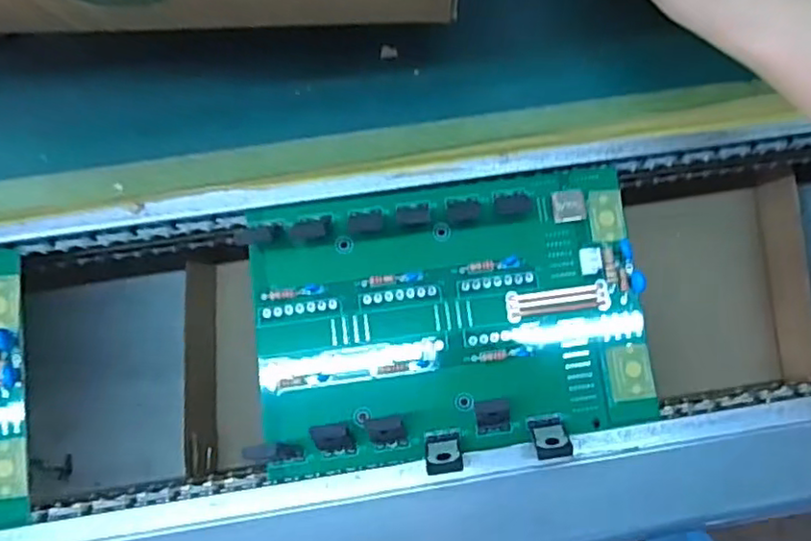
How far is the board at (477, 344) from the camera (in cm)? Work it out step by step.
Edges: (256, 360), (643, 308)
Real size: about 17.5 cm
Apparent size = sqrt((643 - 256)^2 + (360 - 308)^2) = 390 px
Focal length: about 640 px
Distance = focal length * real size / apparent size = 640 * 17.5 / 390 = 28.7 cm
